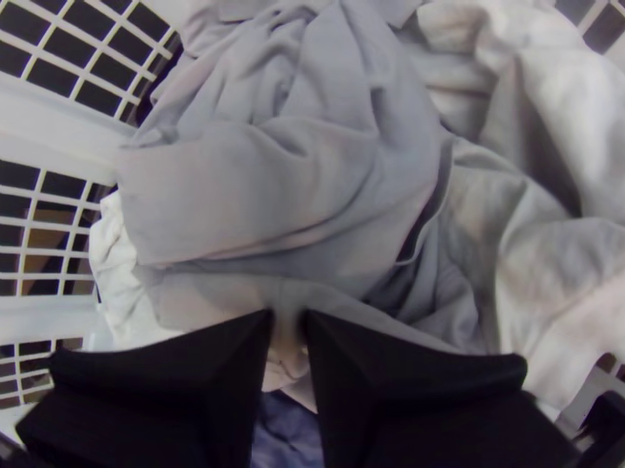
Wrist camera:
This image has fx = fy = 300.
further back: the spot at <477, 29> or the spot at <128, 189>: The spot at <128, 189>.
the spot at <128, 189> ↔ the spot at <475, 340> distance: 18.8 centimeters.
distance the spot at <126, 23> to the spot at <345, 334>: 21.0 centimeters.
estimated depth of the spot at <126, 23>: 12.7 centimeters.
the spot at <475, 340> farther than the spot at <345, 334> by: 3.6 centimeters.
